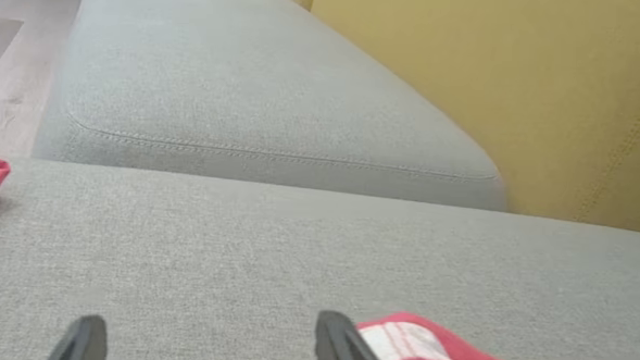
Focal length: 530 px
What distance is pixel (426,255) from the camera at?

35.4 cm from the camera.

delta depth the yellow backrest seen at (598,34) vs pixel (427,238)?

Just about 32.7 cm.

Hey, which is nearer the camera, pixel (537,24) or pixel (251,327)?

Going with pixel (251,327).

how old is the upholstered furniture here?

Can't tell from the photo.

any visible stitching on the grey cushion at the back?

Yes, a line of stitching runs along its front edge.

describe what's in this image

A close view of grey upholstered seating with a yellow section behind it, a red and white cloth-like item at the bottom edge, a bit of red at the left edge, and two dark gripper tips at the bottom.

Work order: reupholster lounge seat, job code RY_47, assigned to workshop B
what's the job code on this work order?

RY_47

